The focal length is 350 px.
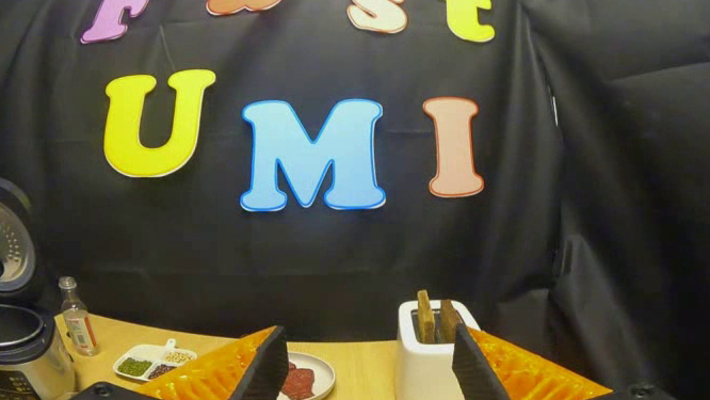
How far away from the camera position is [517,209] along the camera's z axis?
91.0cm

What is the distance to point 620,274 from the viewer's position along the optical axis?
2.076 ft

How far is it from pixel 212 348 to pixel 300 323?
260 mm

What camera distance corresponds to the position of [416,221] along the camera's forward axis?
0.896 metres

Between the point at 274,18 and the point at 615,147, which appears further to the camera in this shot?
the point at 274,18

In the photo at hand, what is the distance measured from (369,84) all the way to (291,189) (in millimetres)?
390

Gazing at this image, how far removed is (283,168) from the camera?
85.7cm

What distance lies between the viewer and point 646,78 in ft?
1.768

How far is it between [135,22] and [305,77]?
2.143 ft

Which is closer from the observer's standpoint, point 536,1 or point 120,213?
point 120,213

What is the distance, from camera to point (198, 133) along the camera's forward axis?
82.5 centimetres

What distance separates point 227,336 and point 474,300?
0.711 metres

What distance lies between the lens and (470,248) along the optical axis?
91.7cm

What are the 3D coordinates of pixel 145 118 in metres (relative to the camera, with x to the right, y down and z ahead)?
(-0.590, -0.247, 0.798)

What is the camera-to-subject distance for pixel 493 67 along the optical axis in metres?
0.959

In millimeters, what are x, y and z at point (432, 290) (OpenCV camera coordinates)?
(210, 286, 897)

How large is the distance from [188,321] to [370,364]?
51.9 centimetres

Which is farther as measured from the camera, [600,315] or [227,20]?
[227,20]

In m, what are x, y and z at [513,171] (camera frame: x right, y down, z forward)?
(0.463, -0.093, 0.922)

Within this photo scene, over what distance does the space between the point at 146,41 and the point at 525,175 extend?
1.255 meters

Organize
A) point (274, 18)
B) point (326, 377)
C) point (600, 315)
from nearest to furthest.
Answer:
point (326, 377)
point (600, 315)
point (274, 18)

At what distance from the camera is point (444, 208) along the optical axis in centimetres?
90.8

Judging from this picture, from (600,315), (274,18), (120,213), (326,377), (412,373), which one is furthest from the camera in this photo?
(274,18)
